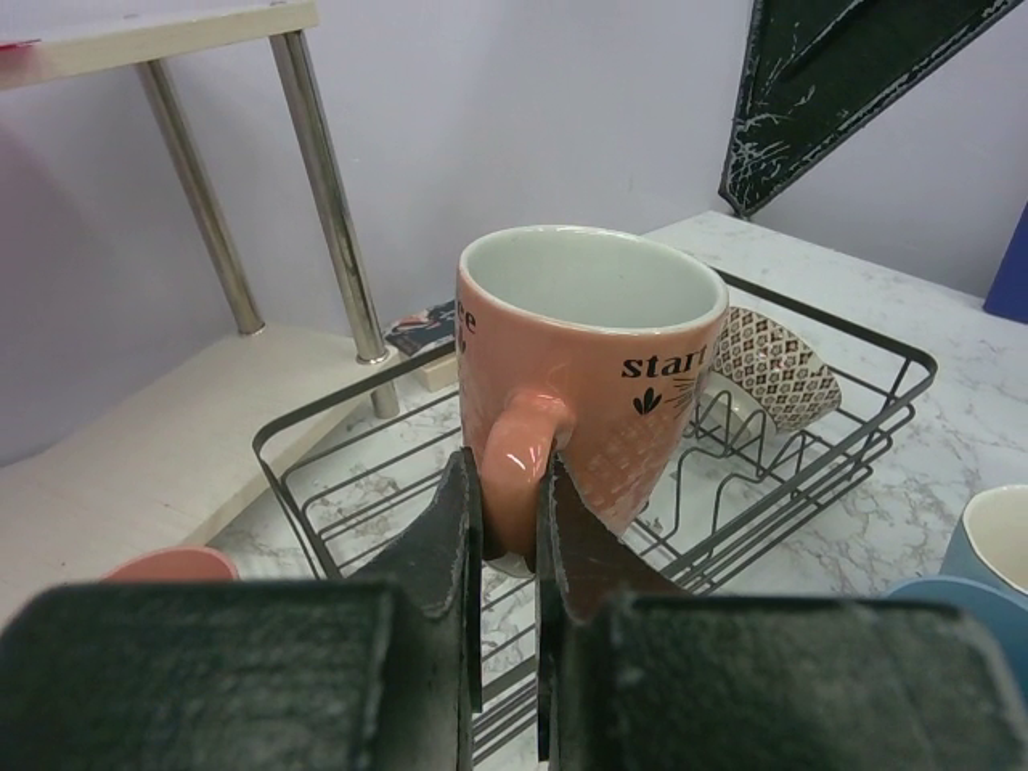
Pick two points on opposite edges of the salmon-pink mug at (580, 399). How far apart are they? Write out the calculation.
Real size ≈ 5.6 cm
Endpoints: (461, 399), (693, 399)
Size in the image = 693 − 461 = 232 px
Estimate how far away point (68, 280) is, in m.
0.568
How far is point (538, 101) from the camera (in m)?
0.746
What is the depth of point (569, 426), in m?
0.139
